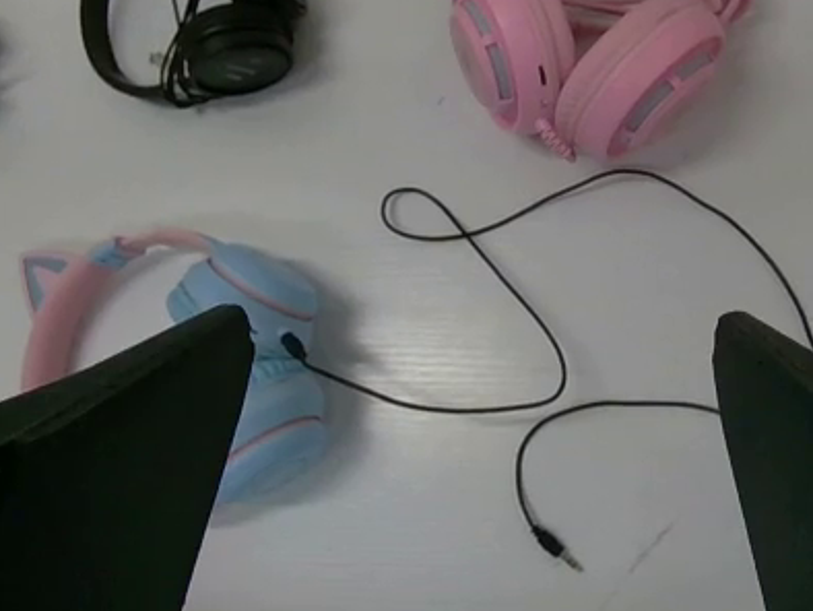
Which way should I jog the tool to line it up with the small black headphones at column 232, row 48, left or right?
left
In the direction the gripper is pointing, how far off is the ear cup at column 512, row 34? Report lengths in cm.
26.3
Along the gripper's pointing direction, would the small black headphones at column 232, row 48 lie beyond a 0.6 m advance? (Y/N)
N.
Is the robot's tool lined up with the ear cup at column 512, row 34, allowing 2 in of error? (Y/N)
N.
